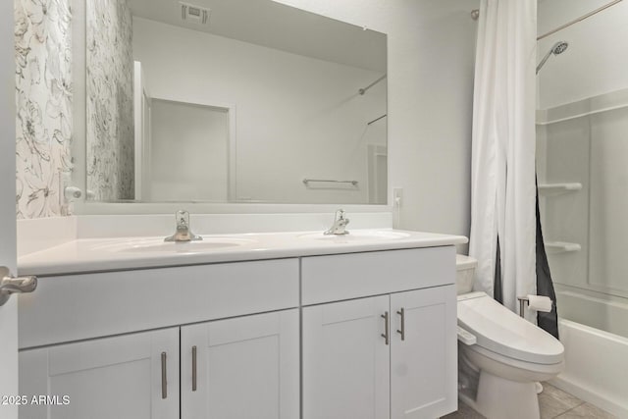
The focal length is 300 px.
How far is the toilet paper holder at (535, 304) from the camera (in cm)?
153.0
